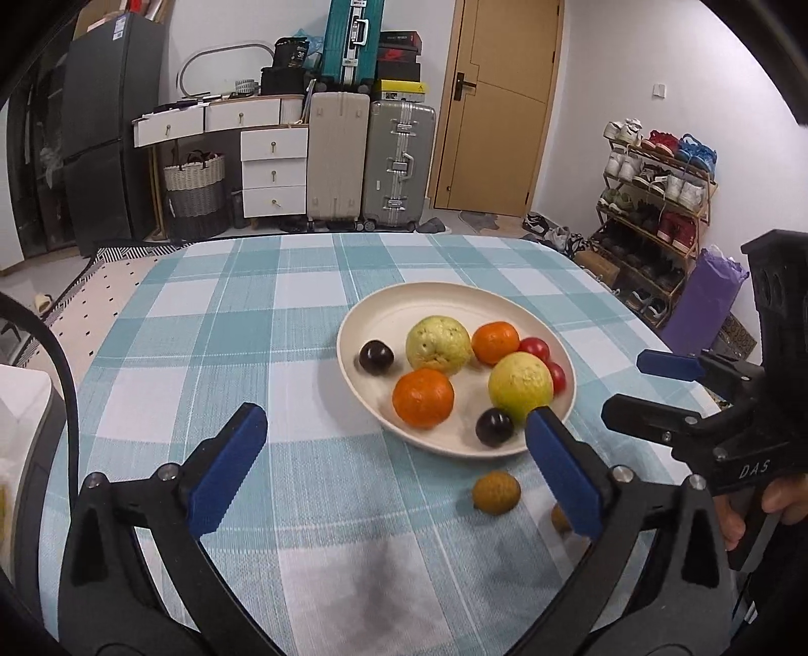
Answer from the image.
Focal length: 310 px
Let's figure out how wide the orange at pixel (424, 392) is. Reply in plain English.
A gripper closing on the orange at pixel (424, 392) needs an opening of about 39 mm.

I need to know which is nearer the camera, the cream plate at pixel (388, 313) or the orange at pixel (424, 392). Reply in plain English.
Between the cream plate at pixel (388, 313) and the orange at pixel (424, 392), the one that comes first in depth is the orange.

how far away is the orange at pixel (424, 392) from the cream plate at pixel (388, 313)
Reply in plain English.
Between the cream plate at pixel (388, 313) and the orange at pixel (424, 392), the distance is 119 mm.

